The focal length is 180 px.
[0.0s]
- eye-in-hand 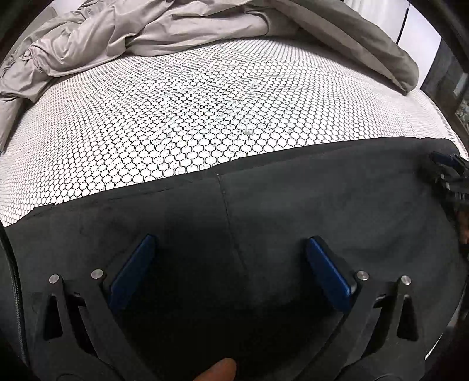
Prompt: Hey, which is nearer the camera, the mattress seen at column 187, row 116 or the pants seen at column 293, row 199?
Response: The pants is in front.

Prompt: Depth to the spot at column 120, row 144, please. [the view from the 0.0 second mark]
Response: 15.3 centimetres or so.

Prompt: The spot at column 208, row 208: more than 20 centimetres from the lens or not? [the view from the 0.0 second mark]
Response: no

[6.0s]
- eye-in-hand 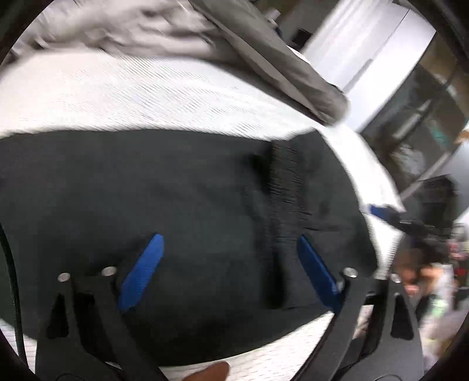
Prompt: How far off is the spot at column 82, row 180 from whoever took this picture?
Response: Estimated at 14.9 centimetres.

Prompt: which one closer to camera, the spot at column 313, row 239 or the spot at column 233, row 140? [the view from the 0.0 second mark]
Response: The spot at column 313, row 239, by the look of it.

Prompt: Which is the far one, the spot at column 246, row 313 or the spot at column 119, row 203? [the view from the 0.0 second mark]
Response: The spot at column 119, row 203 is further away.

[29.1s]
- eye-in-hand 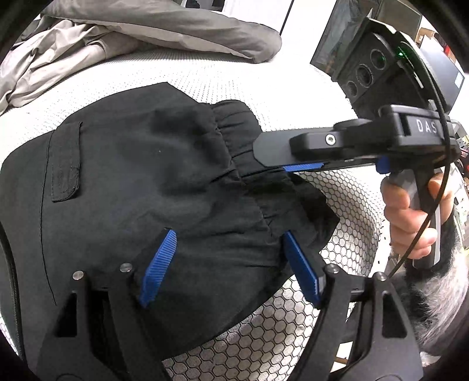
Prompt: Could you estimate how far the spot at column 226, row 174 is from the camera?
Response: Around 14.8 centimetres.

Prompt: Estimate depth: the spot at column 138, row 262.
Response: I'd say 7.4 centimetres.

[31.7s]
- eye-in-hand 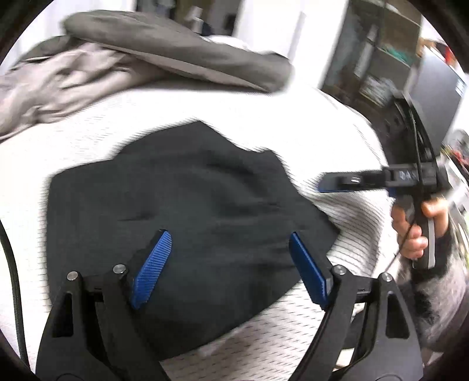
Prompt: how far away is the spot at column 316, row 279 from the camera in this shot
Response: Its depth is about 7.2 centimetres.

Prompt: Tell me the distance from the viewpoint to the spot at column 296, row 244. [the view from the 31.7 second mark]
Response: Its depth is about 10.2 centimetres.

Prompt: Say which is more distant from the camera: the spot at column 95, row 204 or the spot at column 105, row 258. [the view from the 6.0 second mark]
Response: I'd go with the spot at column 95, row 204.

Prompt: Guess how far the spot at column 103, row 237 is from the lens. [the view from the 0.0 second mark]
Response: Depth: 11.1 centimetres.

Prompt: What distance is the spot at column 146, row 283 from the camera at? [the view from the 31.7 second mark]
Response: Around 7.3 centimetres.

